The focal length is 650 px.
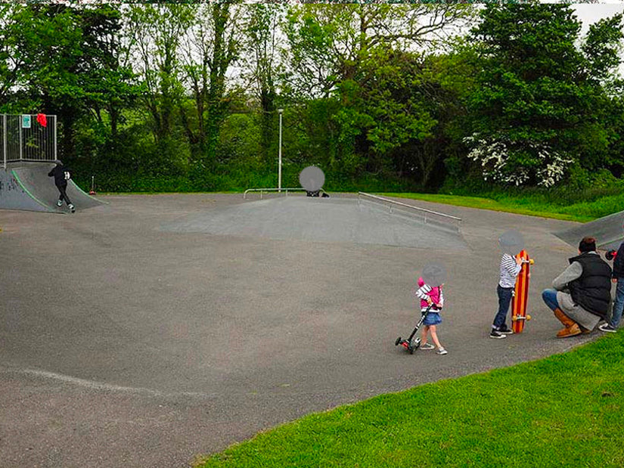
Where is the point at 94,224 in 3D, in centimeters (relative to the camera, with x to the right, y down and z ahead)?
(-717, -30, 2144)

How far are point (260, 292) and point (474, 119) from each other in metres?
30.6

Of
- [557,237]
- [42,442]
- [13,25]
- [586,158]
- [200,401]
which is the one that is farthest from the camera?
[586,158]

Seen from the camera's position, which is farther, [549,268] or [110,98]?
[110,98]

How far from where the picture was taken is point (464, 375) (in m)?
7.85

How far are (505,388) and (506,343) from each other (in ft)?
8.23

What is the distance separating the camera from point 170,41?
40039mm

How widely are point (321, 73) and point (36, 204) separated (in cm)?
2300

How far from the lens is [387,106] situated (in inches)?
1652

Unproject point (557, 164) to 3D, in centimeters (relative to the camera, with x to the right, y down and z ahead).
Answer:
(1386, -393, 3700)

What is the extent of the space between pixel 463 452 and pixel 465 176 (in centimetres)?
3795

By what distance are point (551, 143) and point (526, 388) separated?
1319 inches

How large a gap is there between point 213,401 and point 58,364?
2676mm

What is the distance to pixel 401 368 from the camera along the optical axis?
27.7 ft

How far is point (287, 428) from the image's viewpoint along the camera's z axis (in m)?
6.22

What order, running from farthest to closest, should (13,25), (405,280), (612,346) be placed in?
(13,25), (405,280), (612,346)

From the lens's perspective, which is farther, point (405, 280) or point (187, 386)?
point (405, 280)

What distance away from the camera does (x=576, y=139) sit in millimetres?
37410

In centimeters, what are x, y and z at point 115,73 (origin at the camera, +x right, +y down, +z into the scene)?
(-1076, -878, 3565)

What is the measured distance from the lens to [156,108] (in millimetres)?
42030

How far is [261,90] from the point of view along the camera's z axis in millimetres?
44167

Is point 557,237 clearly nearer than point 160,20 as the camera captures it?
Yes

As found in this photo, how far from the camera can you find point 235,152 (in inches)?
1736
